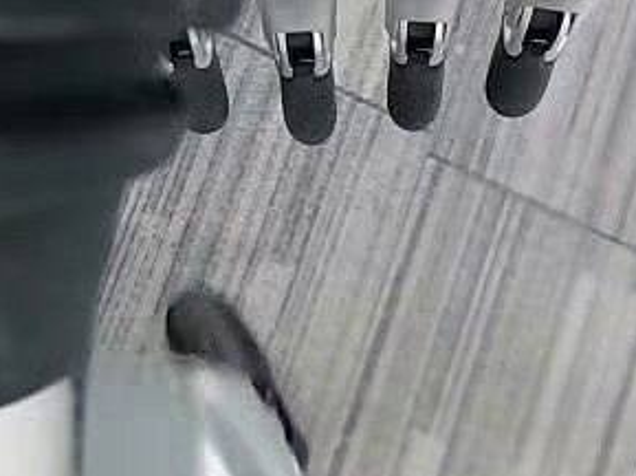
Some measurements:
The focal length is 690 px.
the point at (412, 322) or the point at (509, 56) nearer to camera
Answer in a sentence.
The point at (509, 56) is closer.

From where the camera stands, is the point at (64, 353) or the point at (538, 144) closer? Answer in a sentence.
The point at (64, 353) is nearer the lens.

Could you estimate how far the point at (612, 441) is from the camera, in cm? Answer in a sentence.
It's 69.1cm away.

Which is at a greater distance from the camera, the point at (476, 155) or the point at (207, 16)? Answer in a sentence.
That would be the point at (476, 155).

what is distance between the point at (509, 56) and the point at (476, 155)
Report lengths in cm. Tell me briefly.
Best guess: 51.5cm.

Not the pixel distance, the real one: how far is the point at (412, 322) from the point at (207, 16), in cm? Tell me briefly.
Approximately 57.9cm.

Estimate the real-world distance between the point at (64, 353) and the point at (612, 441). Report lengths in cm. Tell me briefly.
Roughly 72.4cm in a straight line.

